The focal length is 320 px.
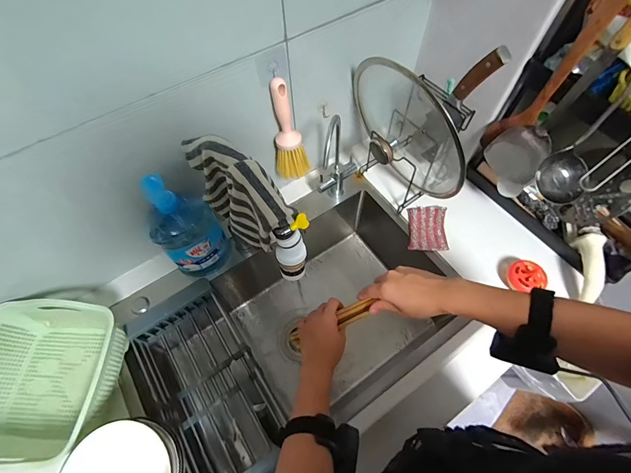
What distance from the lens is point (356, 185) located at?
0.807 meters

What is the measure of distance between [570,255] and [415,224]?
0.321 m

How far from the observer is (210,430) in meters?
0.626

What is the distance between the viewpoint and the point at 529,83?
0.569 meters

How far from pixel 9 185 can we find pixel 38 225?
0.088m

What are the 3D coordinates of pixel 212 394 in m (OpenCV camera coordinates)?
(-0.211, 0.326, 0.659)

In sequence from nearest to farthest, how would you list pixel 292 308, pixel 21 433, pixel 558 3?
pixel 558 3 → pixel 21 433 → pixel 292 308

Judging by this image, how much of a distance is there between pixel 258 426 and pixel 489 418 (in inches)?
39.75

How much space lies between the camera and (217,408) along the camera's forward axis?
0.644m

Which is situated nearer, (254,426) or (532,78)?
(532,78)

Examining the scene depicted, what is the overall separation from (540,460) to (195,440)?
0.568m

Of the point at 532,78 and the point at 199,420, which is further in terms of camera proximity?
the point at 199,420

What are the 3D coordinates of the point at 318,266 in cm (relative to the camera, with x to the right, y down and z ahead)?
(1.0, 8.4, 89.8)

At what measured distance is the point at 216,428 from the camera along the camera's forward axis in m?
0.627

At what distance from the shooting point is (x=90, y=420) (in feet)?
1.617

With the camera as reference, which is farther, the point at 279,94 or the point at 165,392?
the point at 165,392

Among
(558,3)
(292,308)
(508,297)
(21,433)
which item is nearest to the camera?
(508,297)

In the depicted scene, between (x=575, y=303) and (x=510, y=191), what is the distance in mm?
382

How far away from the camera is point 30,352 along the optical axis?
0.602 metres

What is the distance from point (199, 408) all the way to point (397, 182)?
66.0cm

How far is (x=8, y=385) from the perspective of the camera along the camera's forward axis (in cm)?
57.1

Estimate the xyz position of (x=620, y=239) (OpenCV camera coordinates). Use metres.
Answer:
(0.628, 0.006, 0.658)

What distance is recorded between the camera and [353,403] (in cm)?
64.4
